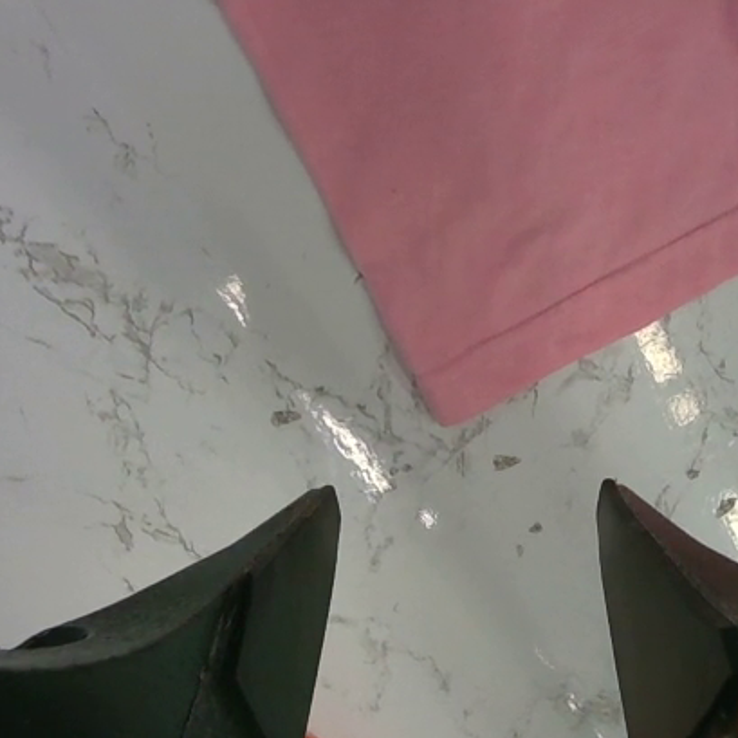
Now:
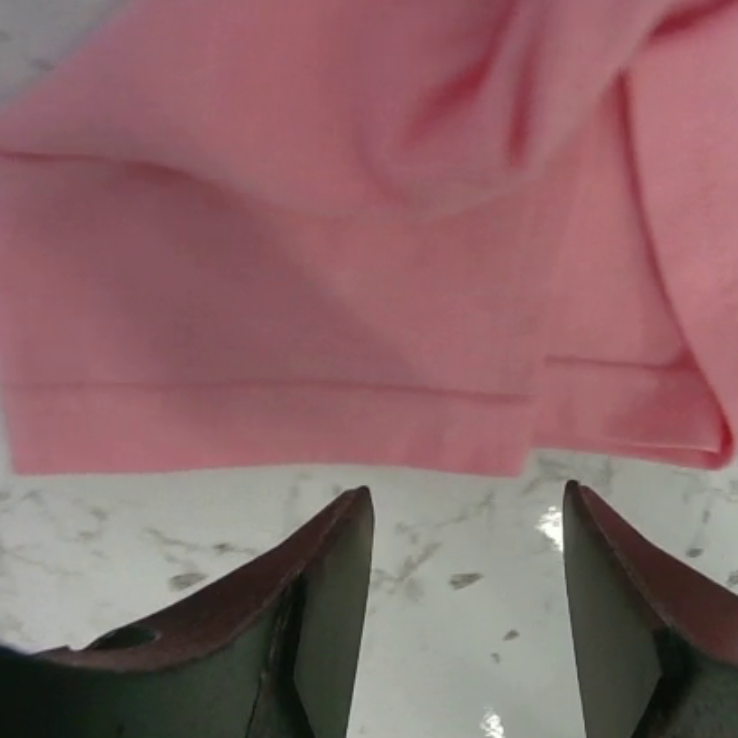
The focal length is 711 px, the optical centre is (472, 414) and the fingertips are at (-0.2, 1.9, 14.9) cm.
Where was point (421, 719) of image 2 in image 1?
[448, 605]
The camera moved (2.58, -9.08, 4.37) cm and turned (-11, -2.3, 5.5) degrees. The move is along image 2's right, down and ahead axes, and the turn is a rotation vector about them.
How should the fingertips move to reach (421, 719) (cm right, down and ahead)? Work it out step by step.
Match in image 1: (448, 605)
Lens distortion: small
Without the rotation = (448, 605) rotated by (11, 2.3, -5.5) degrees = (488, 464)
Shift in y = 464 - 719 = -255 px
Pixels from centre = 464 - 414 = 50 px
Depth = (focal length * move down - pixels from centre * move ahead) / shift = (711 * (-9.08) - 50 * 4.37) / (-255) = (-6455.88 - 218.5) / (-255) = -6674.38 / (-255) = 26.2 cm
Right of the camera = (x - centre x) * depth / focal length = (421 - 472) * 26.2 / 711 = -1.9 cm
Down from the camera = (y - centre y) * depth / focal length = (719 - 414) * 26.2 / 711 = 11.2 cm
Offset = (right, down, depth) - fingertips = (-1.9, 11.2, 26.2) - (-0.2, 1.9, 14.9) = (-1.7, 9.3, 11.3) cm
Between the fingers? no
